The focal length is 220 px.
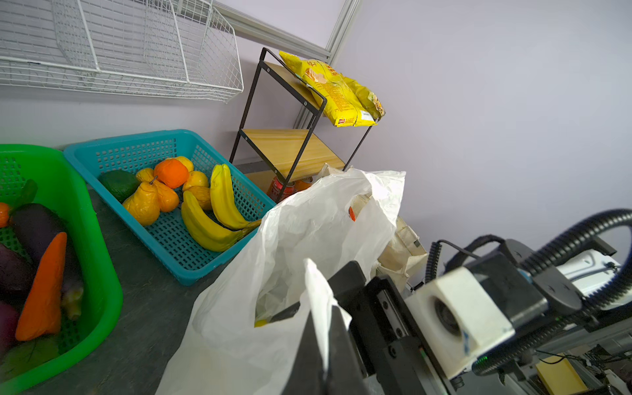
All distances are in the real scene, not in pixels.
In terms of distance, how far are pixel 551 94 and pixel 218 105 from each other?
0.847 m

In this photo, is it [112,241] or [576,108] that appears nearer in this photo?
[112,241]

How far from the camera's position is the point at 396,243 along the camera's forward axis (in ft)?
1.701

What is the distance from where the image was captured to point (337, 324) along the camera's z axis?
3.15 inches

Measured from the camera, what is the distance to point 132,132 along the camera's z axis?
0.509 metres

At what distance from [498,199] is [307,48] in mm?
697

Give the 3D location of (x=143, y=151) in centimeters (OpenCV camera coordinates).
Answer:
(-41.6, -9.4, 52.3)

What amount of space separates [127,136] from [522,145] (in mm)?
956

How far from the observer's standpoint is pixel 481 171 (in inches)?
25.15

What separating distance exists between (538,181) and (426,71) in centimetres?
41.0

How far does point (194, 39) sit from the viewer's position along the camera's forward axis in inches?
18.55

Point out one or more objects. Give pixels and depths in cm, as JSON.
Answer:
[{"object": "yellow bananas", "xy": [222, 201], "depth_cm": 54.2}, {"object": "orange", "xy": [171, 173], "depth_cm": 51.2}]

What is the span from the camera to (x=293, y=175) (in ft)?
1.833

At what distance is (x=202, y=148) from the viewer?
1.955ft

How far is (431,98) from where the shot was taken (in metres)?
0.672

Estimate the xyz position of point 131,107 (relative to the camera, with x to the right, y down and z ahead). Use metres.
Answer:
(-0.407, -0.176, 0.479)

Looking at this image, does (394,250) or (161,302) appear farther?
(394,250)

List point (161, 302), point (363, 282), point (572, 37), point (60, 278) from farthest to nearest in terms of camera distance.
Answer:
1. point (572, 37)
2. point (161, 302)
3. point (60, 278)
4. point (363, 282)
